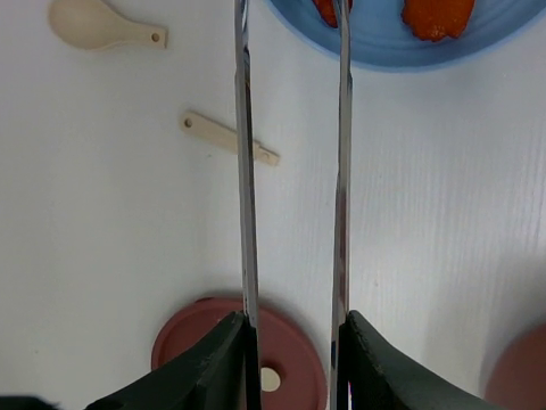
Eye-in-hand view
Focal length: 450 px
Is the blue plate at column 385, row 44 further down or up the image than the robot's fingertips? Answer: Up.
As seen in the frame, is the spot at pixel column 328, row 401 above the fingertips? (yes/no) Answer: No.
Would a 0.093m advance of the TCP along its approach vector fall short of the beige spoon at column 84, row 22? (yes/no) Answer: Yes.
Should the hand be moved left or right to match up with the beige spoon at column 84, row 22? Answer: Left.
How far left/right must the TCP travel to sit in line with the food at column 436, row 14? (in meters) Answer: Right 0.075m.
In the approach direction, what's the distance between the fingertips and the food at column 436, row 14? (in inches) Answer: About 6.9in.
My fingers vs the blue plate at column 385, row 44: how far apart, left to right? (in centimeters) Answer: Right 5.1cm.
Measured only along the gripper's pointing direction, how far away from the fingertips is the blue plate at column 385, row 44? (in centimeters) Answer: About 17.7cm.
